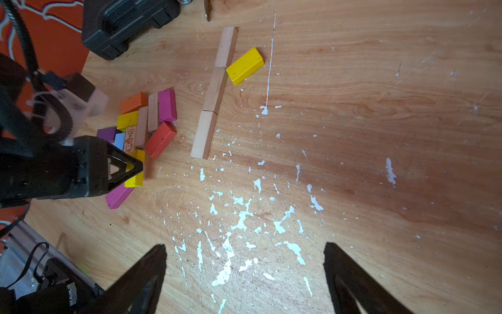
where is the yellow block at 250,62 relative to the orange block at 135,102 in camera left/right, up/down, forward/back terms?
23.9 centimetres right, 4.0 centimetres up and 8.0 centimetres back
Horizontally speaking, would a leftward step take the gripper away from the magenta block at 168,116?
no
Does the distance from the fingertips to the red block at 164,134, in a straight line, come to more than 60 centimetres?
no
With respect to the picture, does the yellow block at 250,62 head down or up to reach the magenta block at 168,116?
down
